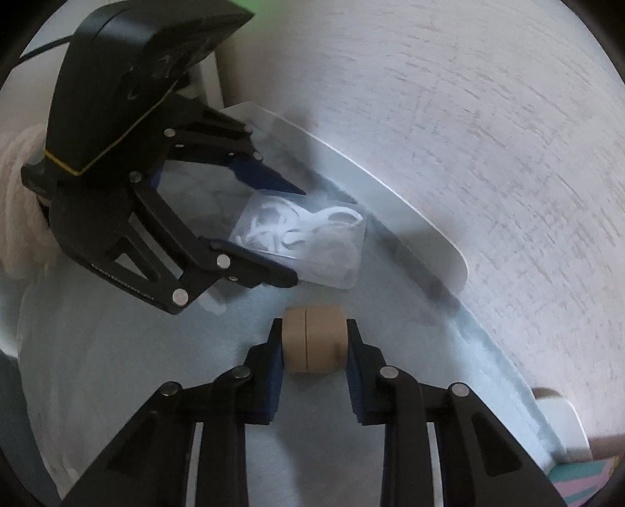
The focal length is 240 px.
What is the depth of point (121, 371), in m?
0.12
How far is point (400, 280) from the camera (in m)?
0.17
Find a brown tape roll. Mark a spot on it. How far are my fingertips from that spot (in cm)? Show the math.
Where the fingertips would meet: at (314, 331), depth ≈ 12.9 cm
Brown tape roll: at (315, 337), depth ≈ 10.5 cm
Ahead = object depth - fingertip depth = 10.5 - 12.9 = -2.4 cm
Right of the fingertips ≈ 0.0 cm
Down from the fingertips ≈ -0.4 cm
Straight-line distance = √(ahead² + right² + down²) = √((-2.4)² + 0.0² + (-0.4)²) = 2.4 cm
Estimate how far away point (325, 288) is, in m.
0.16
